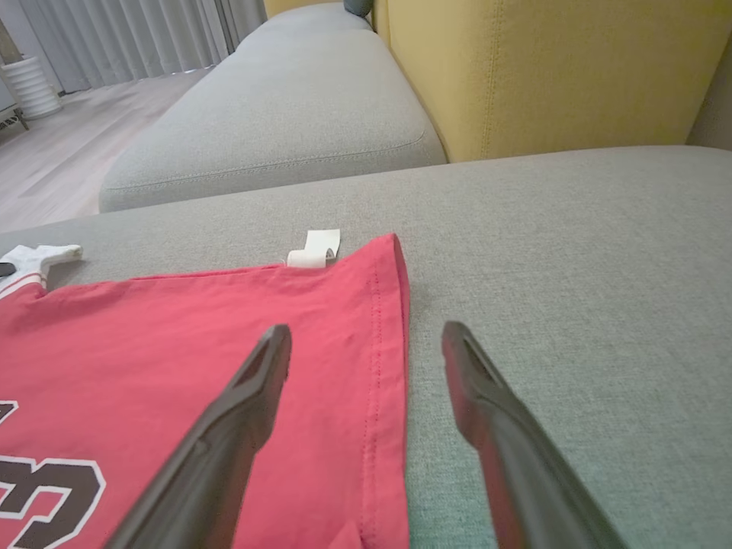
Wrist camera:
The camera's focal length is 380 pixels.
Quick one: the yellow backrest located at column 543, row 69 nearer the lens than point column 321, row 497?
Nope
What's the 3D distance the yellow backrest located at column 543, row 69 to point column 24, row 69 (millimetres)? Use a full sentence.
The distance of the yellow backrest located at column 543, row 69 from point column 24, row 69 is about 3533 mm.
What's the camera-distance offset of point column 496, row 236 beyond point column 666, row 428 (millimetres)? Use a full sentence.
The additional distance from the camera to point column 496, row 236, beyond point column 666, row 428, is 114 mm.
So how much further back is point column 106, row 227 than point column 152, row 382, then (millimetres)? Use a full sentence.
Seen from the camera, point column 106, row 227 lies further off than point column 152, row 382 by about 181 mm.
